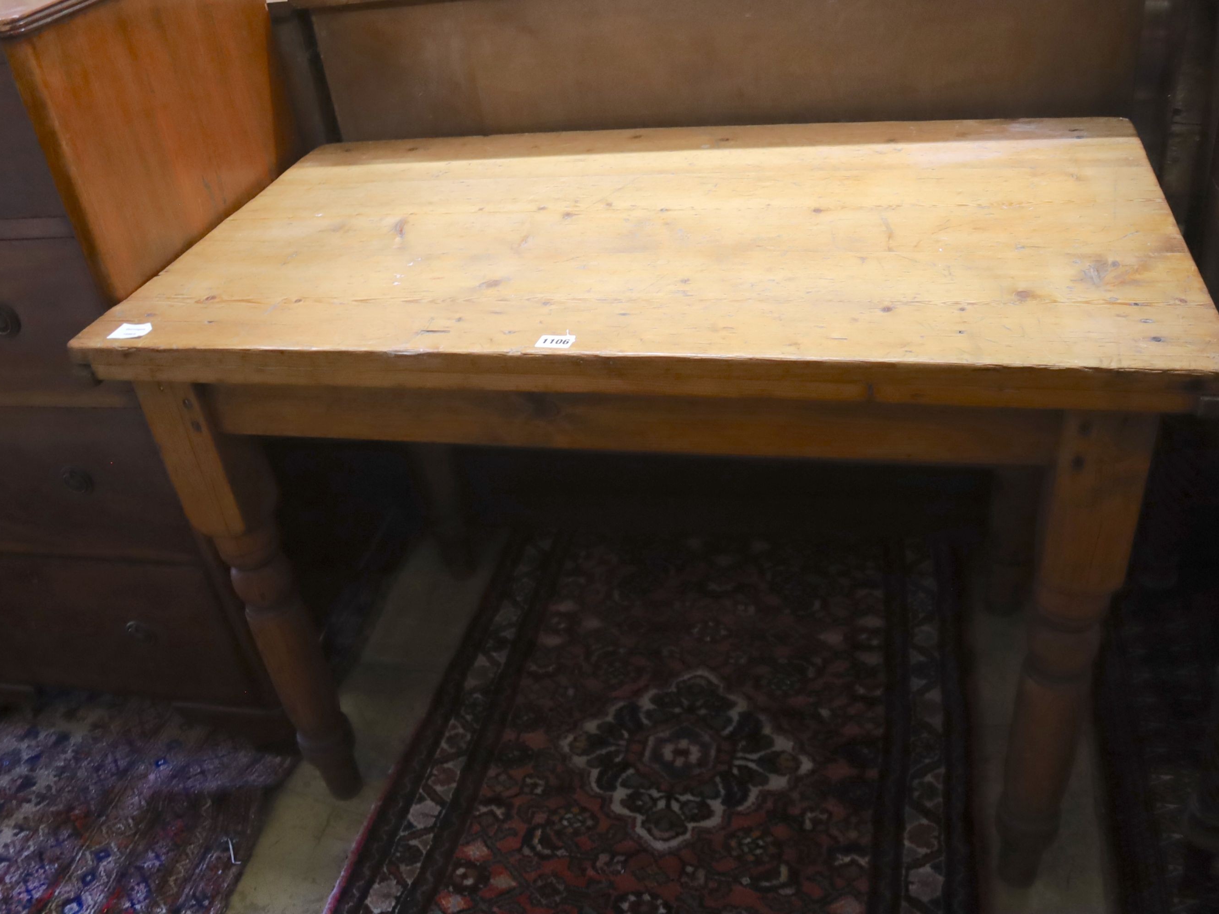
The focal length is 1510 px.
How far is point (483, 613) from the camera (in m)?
2.60
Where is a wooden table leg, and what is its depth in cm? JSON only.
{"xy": [1070, 618], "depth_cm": 171.4}
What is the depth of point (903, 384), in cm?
152.9
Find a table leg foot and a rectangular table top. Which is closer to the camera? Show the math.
Table leg foot: at (294, 655), depth ≈ 205.5 cm
Rectangular table top: at (705, 268), depth ≈ 172.2 cm
Depths: 172.2 < 205.5
Answer: rectangular table top
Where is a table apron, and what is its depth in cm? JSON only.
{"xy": [648, 425], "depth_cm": 168.6}
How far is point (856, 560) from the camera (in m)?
2.64
